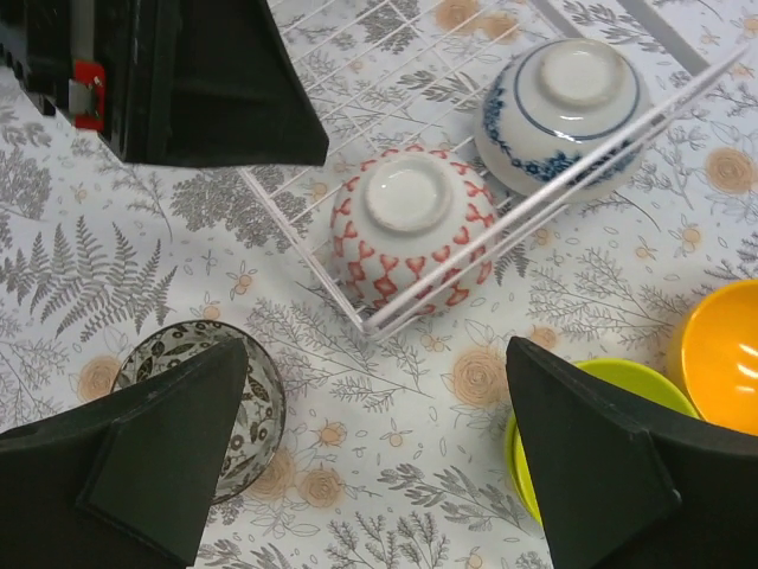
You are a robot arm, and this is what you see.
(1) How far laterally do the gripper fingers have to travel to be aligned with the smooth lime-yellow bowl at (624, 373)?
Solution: right 14.8 cm
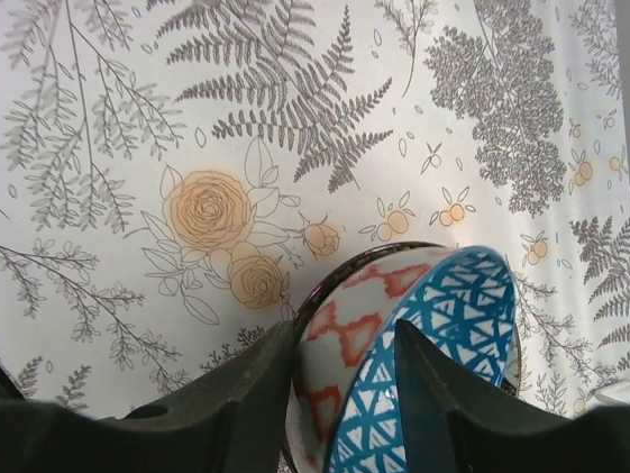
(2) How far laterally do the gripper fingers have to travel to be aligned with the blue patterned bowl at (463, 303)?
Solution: right 5.0 cm
